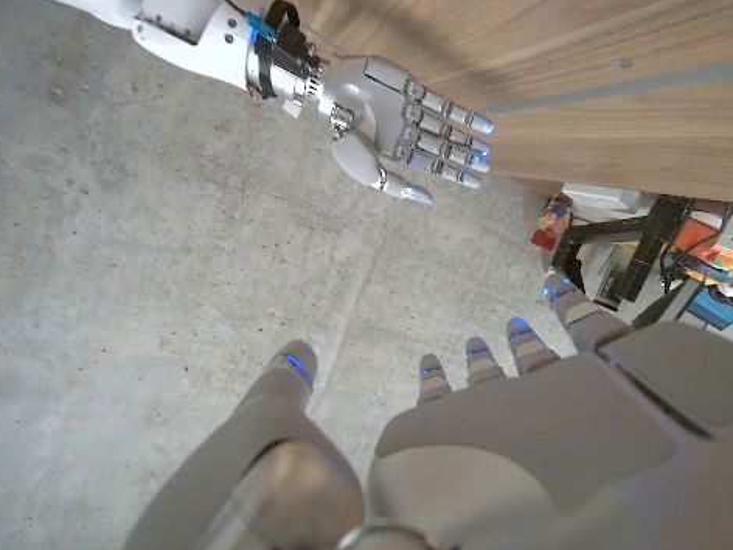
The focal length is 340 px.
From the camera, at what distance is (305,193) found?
89.7 cm

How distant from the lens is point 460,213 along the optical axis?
103.5cm

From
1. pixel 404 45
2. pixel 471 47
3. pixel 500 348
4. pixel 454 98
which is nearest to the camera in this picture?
pixel 471 47

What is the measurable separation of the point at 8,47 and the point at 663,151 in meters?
1.05

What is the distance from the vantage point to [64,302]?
80.8cm

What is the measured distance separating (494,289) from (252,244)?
775 mm

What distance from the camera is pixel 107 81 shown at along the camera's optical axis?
75.7cm

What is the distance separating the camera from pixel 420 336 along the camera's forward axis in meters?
1.10

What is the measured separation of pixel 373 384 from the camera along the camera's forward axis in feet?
3.57

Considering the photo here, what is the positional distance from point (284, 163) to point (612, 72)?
709 millimetres

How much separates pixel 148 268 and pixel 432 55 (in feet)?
2.38

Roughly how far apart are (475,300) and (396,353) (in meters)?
0.32

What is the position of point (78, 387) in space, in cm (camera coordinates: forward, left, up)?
(84.7, 62.5, -23.2)

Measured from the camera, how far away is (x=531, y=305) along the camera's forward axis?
122.9cm

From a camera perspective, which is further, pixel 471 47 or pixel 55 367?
pixel 55 367

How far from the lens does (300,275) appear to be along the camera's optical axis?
0.94 m

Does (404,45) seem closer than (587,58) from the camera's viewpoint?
No

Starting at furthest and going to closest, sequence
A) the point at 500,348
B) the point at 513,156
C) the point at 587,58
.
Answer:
the point at 500,348
the point at 513,156
the point at 587,58

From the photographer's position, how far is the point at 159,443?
926 millimetres

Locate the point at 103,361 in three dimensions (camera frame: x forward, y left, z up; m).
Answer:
(0.851, 0.577, -0.180)

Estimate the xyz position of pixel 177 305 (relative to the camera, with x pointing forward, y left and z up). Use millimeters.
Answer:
(870, 430, -67)

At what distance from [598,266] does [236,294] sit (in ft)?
3.62
